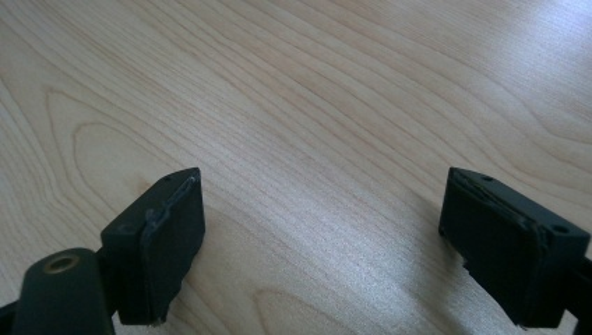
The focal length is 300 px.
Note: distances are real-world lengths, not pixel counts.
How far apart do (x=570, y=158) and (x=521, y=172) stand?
0.022 metres

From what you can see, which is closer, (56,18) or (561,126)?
(561,126)

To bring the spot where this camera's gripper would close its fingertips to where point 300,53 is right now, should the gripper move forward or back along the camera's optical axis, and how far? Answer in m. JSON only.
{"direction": "forward", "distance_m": 0.032}

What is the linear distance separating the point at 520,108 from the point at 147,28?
0.179 metres

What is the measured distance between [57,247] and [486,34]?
0.204 meters

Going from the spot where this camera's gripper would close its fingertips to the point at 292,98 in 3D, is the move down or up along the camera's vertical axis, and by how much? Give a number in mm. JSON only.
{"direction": "up", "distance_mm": 36}

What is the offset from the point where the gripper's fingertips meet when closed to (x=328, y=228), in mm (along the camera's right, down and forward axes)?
(3, 14, -9)

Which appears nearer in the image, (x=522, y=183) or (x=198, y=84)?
(x=522, y=183)

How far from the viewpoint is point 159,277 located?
6.5cm

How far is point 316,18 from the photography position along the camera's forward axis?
15.7 centimetres

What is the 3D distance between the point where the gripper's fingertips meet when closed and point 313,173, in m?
0.005

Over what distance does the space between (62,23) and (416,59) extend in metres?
0.181

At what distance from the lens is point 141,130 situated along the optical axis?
123mm

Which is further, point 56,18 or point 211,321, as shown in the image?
point 56,18

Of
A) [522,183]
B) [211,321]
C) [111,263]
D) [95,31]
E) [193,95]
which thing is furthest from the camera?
[95,31]

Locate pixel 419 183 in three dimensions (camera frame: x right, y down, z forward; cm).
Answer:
(4.5, 0.6, 11.1)

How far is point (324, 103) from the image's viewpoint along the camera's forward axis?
129 mm

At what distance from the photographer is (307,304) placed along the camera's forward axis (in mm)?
92

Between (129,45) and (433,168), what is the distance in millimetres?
151

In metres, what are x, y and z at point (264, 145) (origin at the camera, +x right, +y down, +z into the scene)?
(-0.012, -0.008, 0.120)

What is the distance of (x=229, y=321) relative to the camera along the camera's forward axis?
90 mm

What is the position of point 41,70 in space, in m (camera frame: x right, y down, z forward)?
(-0.119, -0.045, 0.140)

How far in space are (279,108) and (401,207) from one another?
0.063 meters

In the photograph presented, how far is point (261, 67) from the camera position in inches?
5.51

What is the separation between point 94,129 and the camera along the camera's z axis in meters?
0.124

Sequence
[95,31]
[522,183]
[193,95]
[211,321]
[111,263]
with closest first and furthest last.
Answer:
[111,263]
[211,321]
[522,183]
[193,95]
[95,31]

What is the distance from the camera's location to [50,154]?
0.389 ft
